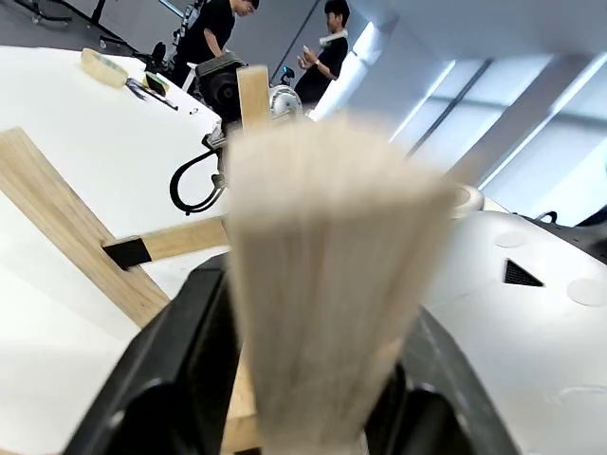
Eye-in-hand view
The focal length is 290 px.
(1) Kindly provide the distance between pixel 129,355 and pixel 72,70. (Unit: centimetres) Roughly is fine.
Solution: The distance is about 97cm.
(2) Please compare pixel 53,309 and pixel 44,433 and say which is nearer to the camera.
Solution: Pixel 44,433, it seems.
(3) How much deeper does pixel 72,70 sit in the image than pixel 338,408 (centimetres)? Roughly is fine.
Solution: Looks like 65cm.
(4) What's the depth to pixel 122,80 (centimetres)? Roughly is fine.
Solution: The camera is 80cm from pixel 122,80.
(5) How far away does pixel 100,78 sit from the point where this was shot (centimetres)? Roughly is fine.
Solution: Its depth is about 77cm.
